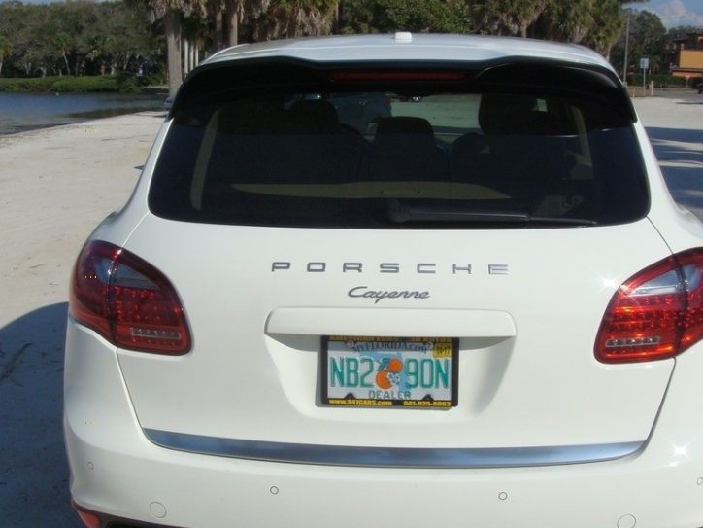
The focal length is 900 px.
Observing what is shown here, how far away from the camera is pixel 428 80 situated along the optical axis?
2771 millimetres

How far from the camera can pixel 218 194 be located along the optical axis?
2700 mm

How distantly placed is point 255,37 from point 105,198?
36.5 meters

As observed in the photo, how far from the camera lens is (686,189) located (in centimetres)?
1193

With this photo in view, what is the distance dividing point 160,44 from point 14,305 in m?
58.0

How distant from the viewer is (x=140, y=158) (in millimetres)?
17251

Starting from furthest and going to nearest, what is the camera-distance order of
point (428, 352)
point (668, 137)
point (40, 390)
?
point (668, 137), point (40, 390), point (428, 352)

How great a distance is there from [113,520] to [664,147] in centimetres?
1852

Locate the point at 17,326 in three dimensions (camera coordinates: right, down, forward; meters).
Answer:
(-2.22, 0.41, 6.02)

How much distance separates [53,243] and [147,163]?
20.1 ft

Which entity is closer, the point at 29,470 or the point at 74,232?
the point at 29,470

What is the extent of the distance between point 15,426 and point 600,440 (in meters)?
3.08

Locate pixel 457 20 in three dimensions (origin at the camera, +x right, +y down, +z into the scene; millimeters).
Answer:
(6872, -15673, 58791)

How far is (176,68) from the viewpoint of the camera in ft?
119

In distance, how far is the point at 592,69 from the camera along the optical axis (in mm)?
2804

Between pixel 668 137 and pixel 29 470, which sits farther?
pixel 668 137

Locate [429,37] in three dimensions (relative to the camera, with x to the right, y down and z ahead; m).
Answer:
(0.30, -0.85, 3.43)

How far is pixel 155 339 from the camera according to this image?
8.31 feet

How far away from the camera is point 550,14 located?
207ft

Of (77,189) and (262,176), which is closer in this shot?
(262,176)

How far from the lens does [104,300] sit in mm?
2593

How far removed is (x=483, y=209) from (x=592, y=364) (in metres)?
0.52

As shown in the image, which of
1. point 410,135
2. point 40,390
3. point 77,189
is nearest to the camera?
point 410,135
